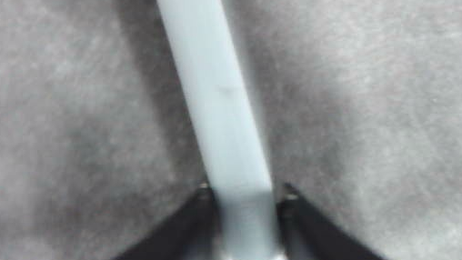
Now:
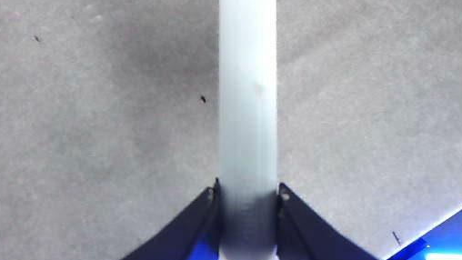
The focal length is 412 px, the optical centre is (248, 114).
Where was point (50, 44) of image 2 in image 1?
out of view
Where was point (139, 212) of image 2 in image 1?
out of view
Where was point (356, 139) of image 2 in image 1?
out of view
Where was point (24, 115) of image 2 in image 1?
out of view
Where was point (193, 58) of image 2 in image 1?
[104, 230]
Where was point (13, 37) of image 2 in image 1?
out of view
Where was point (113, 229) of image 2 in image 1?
out of view
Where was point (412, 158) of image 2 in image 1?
out of view
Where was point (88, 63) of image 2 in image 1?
out of view
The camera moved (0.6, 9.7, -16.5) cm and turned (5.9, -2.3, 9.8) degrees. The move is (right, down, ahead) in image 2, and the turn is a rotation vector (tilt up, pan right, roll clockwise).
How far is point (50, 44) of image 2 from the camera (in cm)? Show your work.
In image 1: out of view, so can't triangulate
Depth ≈ 29.3 cm
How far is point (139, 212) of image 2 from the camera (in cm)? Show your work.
In image 1: out of view, so can't triangulate
Depth ≈ 27.0 cm
